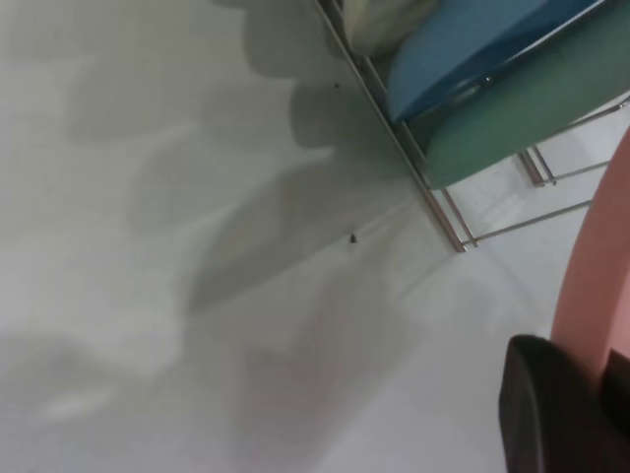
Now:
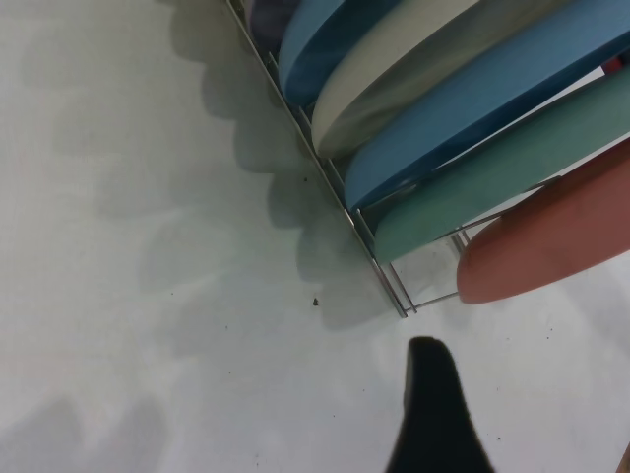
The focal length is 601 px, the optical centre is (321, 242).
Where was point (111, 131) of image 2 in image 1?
[82, 29]
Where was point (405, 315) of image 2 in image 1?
[462, 250]
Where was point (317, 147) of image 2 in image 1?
[351, 39]
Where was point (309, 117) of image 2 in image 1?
[340, 4]
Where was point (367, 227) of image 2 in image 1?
[416, 143]
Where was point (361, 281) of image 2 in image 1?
[409, 211]
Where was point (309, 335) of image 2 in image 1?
[346, 280]
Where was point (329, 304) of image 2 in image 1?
[368, 242]
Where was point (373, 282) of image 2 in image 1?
[423, 211]
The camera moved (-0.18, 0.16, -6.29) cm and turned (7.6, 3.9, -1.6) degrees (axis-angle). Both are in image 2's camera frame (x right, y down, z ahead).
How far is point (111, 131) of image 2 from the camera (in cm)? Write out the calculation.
In image 1: (82, 29)
Lens distortion: small
Without the rotation = (82, 29) rotated by (-7.6, -3.9, 1.6) degrees = (48, 103)
Shift in x = 48 − 111 = -63 px
Pixels from centre = 48 − 321 = -273 px
Depth = (focal length × move right − pixels from centre × move ahead) / shift = (601 × (-0.18) − (-273) × (-6.29)) / (-63) = (-108.18 − 1717.17) / (-63) = -1825.35 / (-63) = 29.0 cm
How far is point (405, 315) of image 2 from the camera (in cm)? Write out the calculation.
In image 1: (462, 250)
Lens distortion: small
Without the rotation = (462, 250) rotated by (-7.6, -3.9, 1.6) degrees = (419, 333)
Shift in y = 333 − 315 = 18 px
Pixels from centre = 333 − 242 = 91 px
Depth = (focal length × move down − pixels from centre × move ahead) / shift = (601 × 0.16 − 91 × (-6.29)) / 18 = (96.16 − (-572.39)) / 18 = 668.55 / 18 = 37.1 cm
